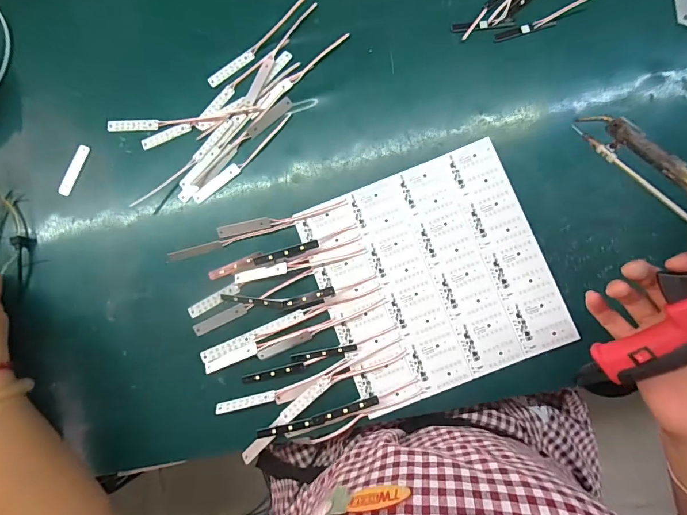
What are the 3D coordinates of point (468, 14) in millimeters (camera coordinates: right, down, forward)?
(138, -269, 403)

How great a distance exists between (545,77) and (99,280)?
0.54m

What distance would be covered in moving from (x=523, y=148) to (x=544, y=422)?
12.34 inches

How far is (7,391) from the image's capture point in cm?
34.5

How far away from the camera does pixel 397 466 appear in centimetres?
26.4

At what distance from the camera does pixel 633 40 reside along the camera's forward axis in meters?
0.39

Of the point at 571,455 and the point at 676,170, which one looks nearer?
the point at 676,170

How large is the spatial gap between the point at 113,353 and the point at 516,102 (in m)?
0.52

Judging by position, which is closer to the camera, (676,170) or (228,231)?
(676,170)

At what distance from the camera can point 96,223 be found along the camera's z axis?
417mm

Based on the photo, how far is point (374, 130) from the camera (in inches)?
15.94

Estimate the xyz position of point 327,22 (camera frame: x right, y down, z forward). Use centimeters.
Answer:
(-1.7, -26.8, 41.8)

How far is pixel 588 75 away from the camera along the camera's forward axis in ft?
1.30

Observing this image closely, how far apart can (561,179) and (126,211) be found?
0.47m

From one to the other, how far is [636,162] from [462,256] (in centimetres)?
16.6

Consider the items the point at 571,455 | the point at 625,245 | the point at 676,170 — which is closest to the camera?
the point at 676,170

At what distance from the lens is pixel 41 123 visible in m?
0.44

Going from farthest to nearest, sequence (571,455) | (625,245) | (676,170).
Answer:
(571,455) > (625,245) > (676,170)

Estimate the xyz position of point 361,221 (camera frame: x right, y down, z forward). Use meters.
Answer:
(0.020, -0.039, 0.401)

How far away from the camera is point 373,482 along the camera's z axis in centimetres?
25.7

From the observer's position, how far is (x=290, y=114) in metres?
0.41

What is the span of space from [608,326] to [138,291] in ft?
1.52
